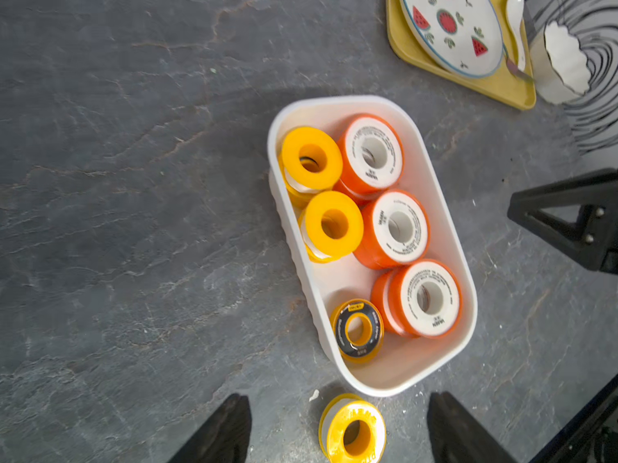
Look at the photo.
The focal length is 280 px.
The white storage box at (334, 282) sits 19.0 cm from the gripper's fingertips.
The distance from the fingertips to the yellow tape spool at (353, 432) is 20.3 cm.
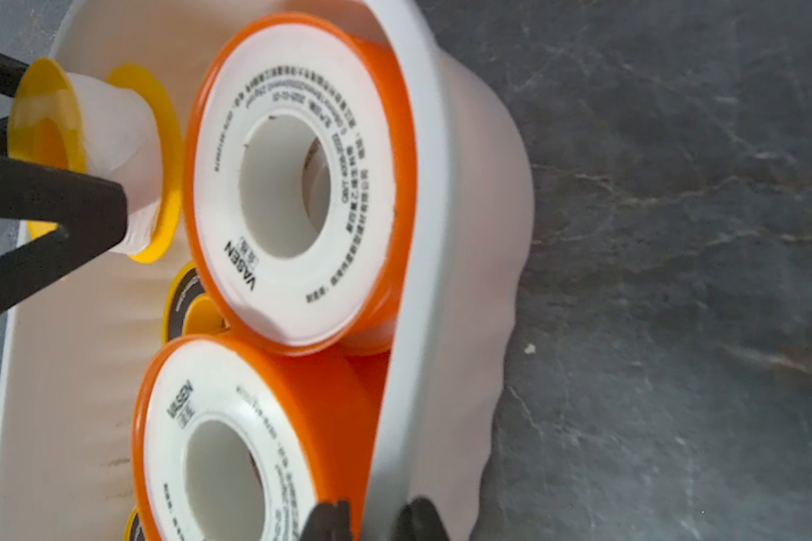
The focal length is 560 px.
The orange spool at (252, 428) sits 4.5 cm from the gripper's fingertips.
